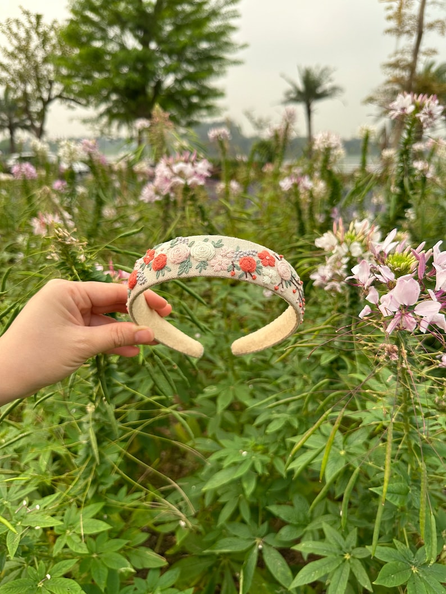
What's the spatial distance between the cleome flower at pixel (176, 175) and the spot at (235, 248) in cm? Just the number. 36.6
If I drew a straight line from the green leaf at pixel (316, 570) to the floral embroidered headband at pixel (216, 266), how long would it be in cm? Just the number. 30.0
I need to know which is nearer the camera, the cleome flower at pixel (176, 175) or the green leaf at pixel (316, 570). green leaf
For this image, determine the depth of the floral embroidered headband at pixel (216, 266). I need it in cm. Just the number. 43.8
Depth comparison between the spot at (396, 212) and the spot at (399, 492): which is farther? spot at (396, 212)
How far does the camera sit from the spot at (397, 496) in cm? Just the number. 43.1
